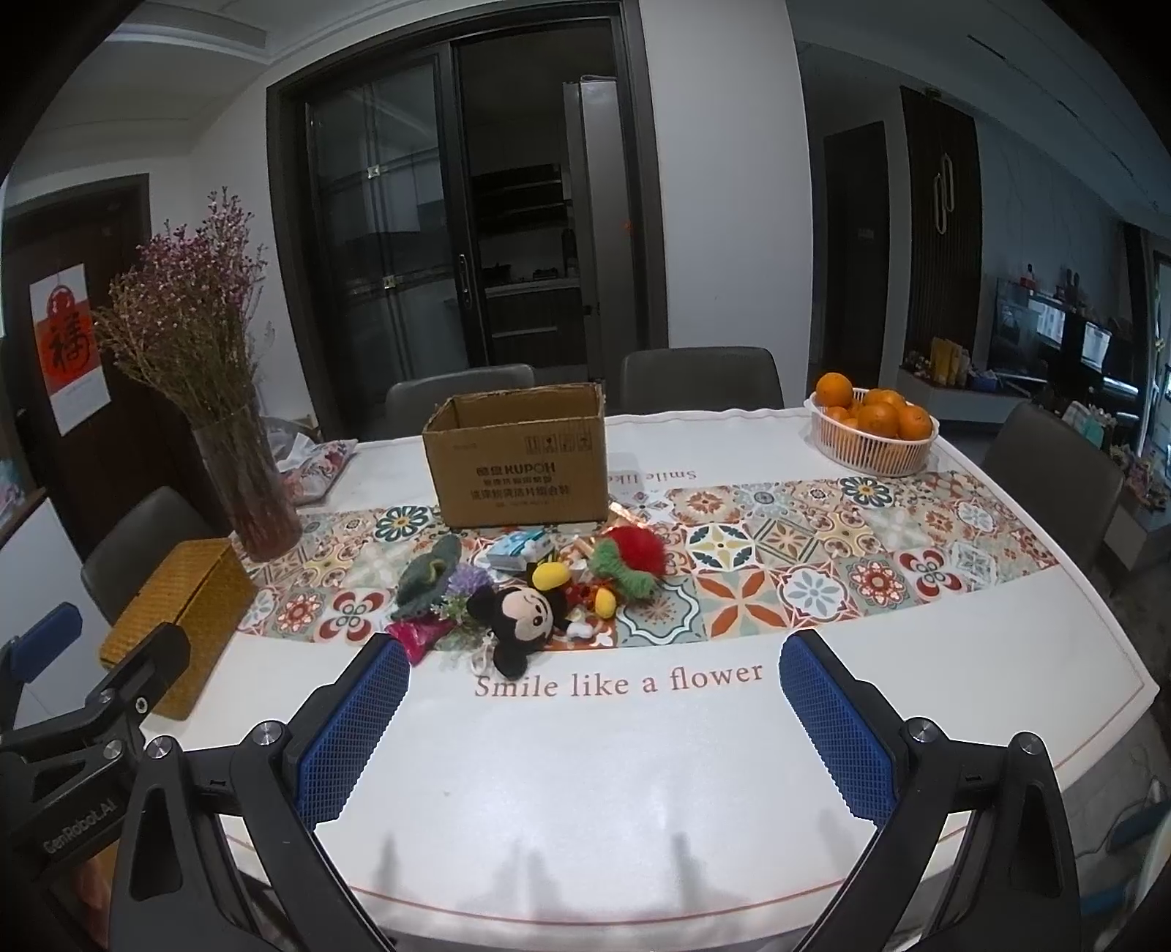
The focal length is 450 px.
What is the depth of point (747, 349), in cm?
95.3
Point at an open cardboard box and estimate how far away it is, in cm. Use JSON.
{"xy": [522, 466], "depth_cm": 56.6}
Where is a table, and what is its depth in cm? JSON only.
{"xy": [659, 791], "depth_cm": 30.3}
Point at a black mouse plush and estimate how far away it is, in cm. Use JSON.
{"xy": [522, 623], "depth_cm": 41.2}
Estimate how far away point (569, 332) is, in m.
3.449
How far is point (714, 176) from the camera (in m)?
1.260
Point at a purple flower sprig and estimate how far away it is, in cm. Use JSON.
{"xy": [469, 586], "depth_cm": 45.0}
